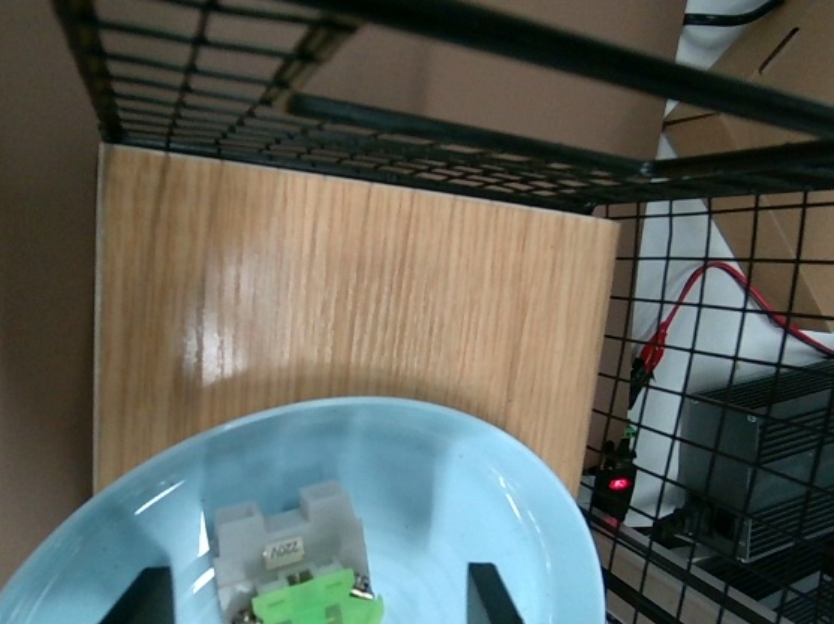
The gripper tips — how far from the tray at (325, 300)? 0.080 meters
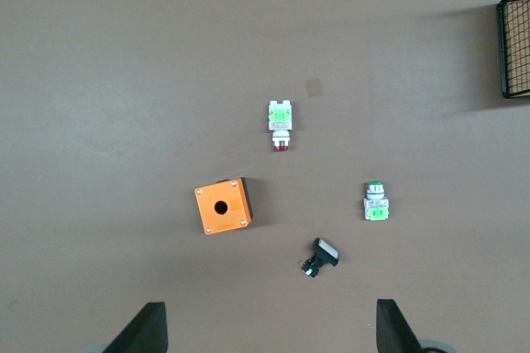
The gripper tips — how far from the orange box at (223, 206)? 0.423 meters
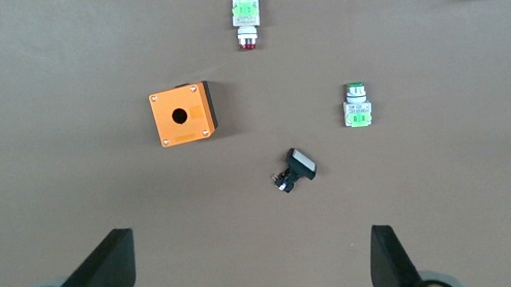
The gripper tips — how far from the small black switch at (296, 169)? 0.435 meters
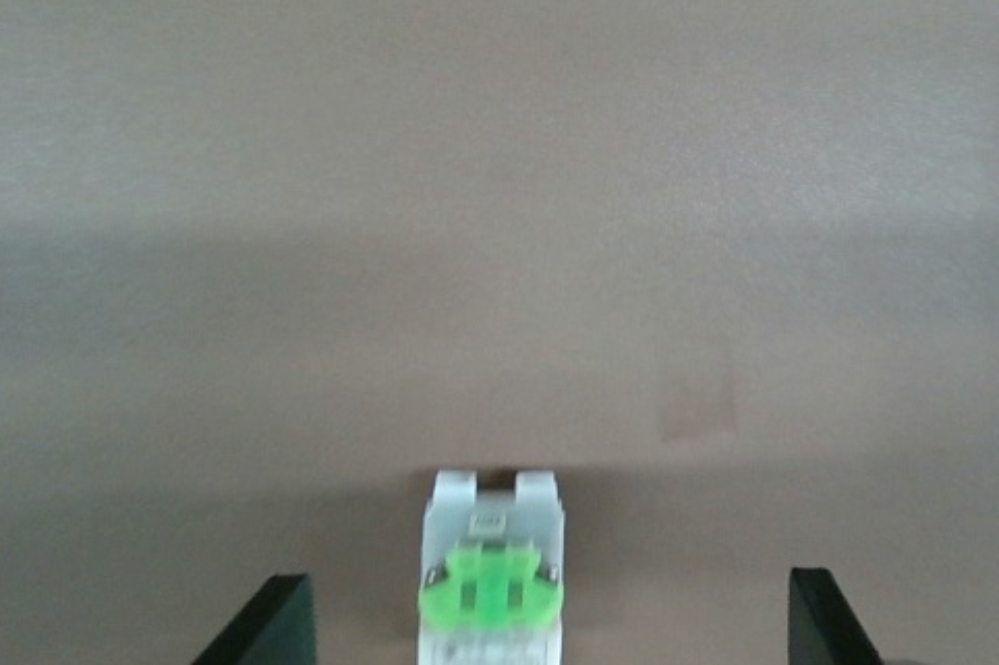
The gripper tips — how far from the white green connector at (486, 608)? 0.050 meters
